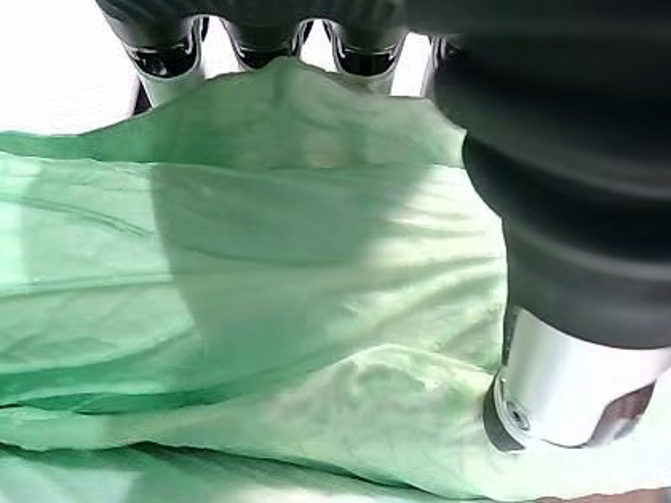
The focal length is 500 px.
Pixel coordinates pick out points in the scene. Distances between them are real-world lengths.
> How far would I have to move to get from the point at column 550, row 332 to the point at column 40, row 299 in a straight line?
about 10.0 cm
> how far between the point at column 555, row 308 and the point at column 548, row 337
about 0.6 cm
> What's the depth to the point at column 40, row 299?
about 10.5 cm
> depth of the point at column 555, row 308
about 6.9 cm
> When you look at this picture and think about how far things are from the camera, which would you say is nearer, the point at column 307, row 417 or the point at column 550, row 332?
the point at column 550, row 332
